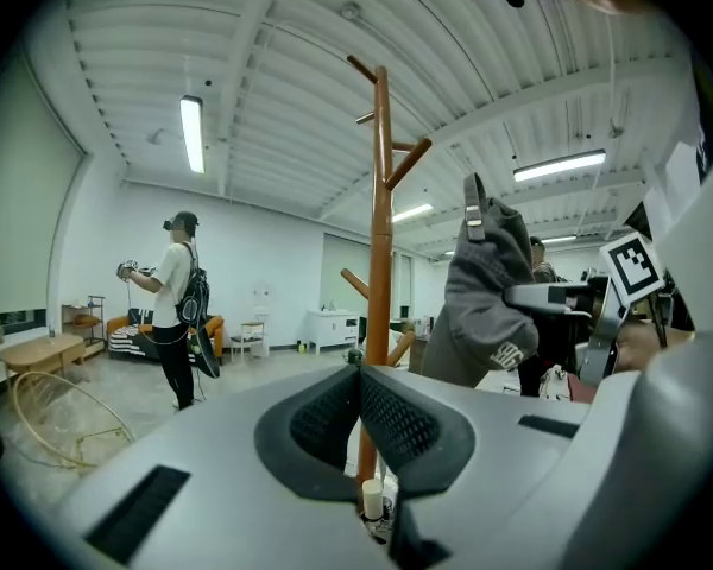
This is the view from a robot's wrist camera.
The distance between the lens and the spot at (239, 229) is 13 ft.
Taking depth into account, the spot at (430, 208) and the spot at (290, 278) are 13 ft apart.
The estimated depth of the spot at (298, 127) from the camera is 7 ft.
The camera sees the spot at (224, 264) at a depth of 12 ft.
Depth-wise, the spot at (430, 208) exceeds the spot at (322, 163) by 2 ft.
In camera coordinates, the spot at (290, 278) has a depth of 16 ft.
